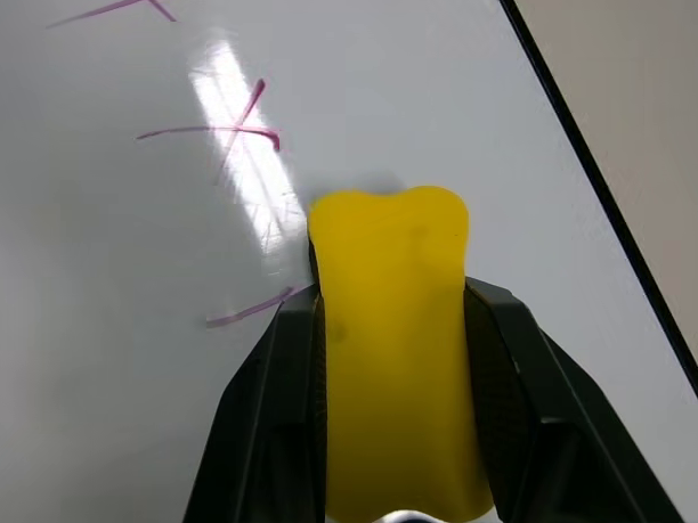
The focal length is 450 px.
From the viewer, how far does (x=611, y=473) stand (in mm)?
57

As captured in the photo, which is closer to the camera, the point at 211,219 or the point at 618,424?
the point at 618,424

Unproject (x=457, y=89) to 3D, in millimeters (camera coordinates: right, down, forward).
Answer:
(32, -51, 132)

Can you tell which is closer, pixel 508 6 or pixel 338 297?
pixel 338 297

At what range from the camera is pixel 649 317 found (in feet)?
0.405

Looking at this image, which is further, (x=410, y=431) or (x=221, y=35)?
(x=221, y=35)

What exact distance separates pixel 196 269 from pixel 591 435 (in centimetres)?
9.3

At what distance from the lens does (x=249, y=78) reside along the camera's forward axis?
0.125 metres

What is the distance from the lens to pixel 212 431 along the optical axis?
62 mm

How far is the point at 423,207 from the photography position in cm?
9.4

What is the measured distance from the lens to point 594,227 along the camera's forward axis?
12.6cm

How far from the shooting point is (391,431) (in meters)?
0.081

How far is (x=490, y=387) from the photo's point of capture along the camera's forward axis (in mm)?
74

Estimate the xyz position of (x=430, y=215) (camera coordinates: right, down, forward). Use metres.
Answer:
(0.017, -0.009, 0.093)

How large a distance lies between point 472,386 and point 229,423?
45mm

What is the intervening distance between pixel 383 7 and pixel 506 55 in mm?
40

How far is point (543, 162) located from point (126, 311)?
0.393 feet

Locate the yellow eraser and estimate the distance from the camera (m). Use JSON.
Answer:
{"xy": [396, 349], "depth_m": 0.086}
